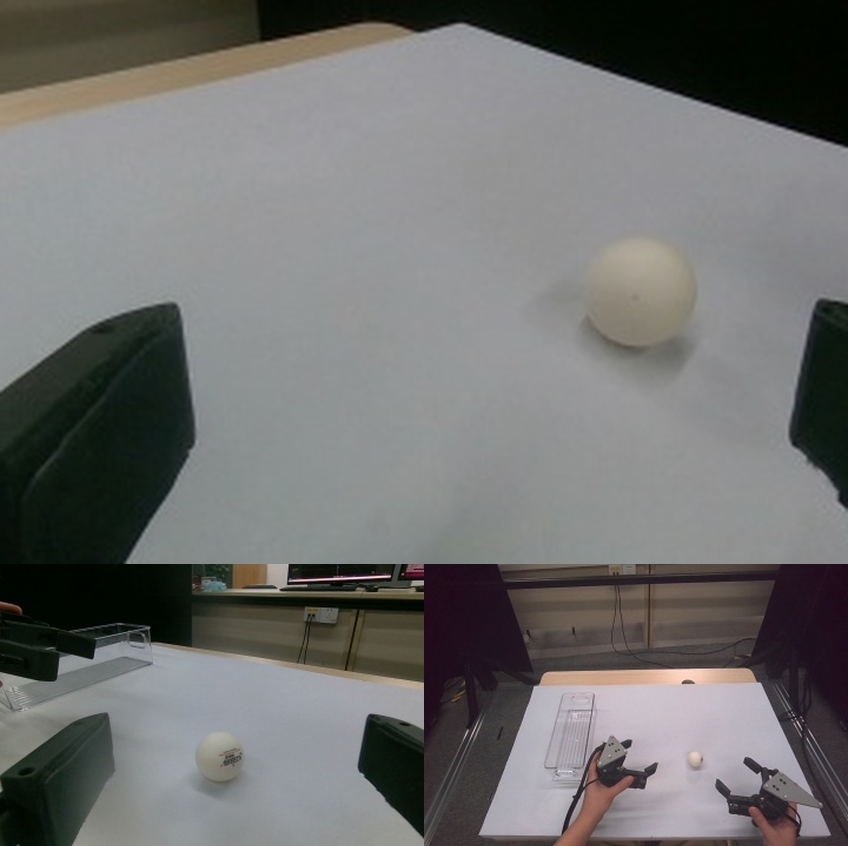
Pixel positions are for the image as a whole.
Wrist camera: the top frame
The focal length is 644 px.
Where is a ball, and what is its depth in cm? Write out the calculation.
Position in the image: (639, 287)
Edge pixels: (586, 292), (695, 292)
Apparent size = 695 - 586 = 109 px
True size ≈ 3.7 cm
Distance from the camera = focal length * true size / apparent size = 644 * 3.7 / 109 = 21.9 cm
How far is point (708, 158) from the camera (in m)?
0.391
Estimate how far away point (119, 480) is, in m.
0.067
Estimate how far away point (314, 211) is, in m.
0.299
